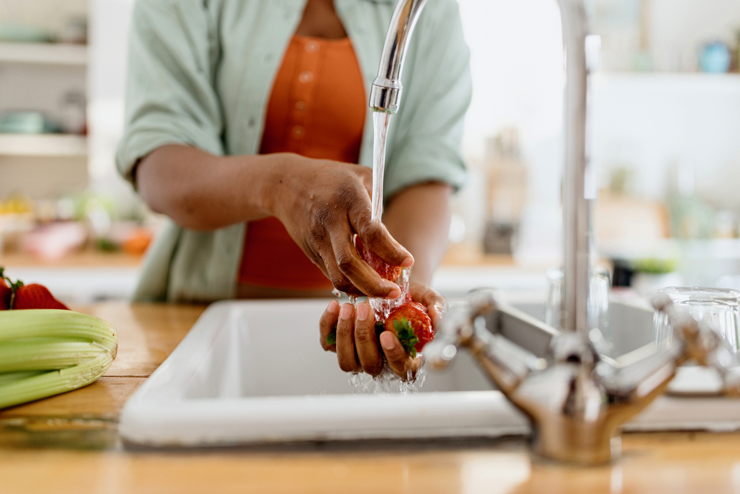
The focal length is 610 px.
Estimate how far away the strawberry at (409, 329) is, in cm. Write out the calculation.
Edge pixels: (395, 308), (427, 342)
Real span ≈ 5.0 cm
Span in the image = √((427 − 395)² + (342 − 308)²) = 47 px
Distance from the camera = focal length × real span / span in the image = 610 × 5.0 / 47 = 64.9 cm
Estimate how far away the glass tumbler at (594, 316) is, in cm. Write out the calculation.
Edge pixels: (599, 266), (599, 353)
Real span ≈ 12.1 cm
Span in the image = 353 − 266 = 87 px
Distance from the camera = focal length × real span / span in the image = 610 × 12.1 / 87 = 84.8 cm
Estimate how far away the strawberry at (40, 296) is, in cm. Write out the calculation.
Edge pixels: (11, 307), (67, 307)
Real span ≈ 5.8 cm
Span in the image = 67 − 11 = 56 px
Distance from the camera = focal length × real span / span in the image = 610 × 5.8 / 56 = 63.2 cm
